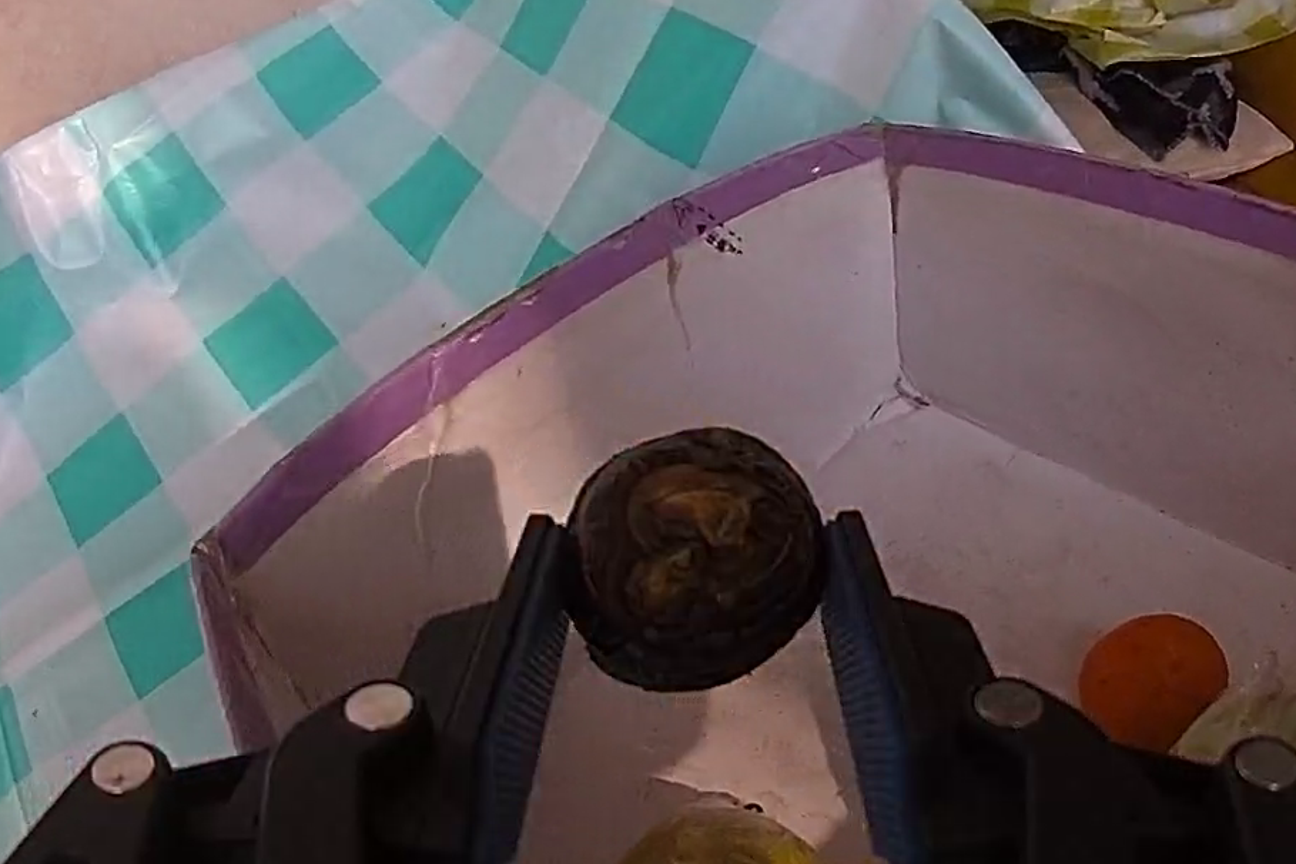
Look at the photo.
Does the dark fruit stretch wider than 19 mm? Yes
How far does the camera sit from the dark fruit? 107 mm
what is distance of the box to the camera 209 mm
